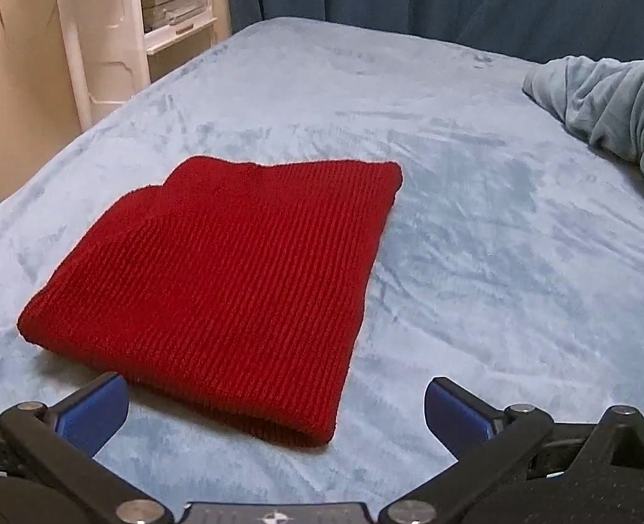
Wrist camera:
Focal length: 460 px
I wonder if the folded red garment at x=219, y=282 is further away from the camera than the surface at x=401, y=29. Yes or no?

no

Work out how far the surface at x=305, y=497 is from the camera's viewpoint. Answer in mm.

289 mm

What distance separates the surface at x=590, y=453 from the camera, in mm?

71 mm

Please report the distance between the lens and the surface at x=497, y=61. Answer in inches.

47.4 in

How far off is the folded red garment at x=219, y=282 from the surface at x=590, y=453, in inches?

12.8 in

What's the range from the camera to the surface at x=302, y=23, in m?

1.326 m

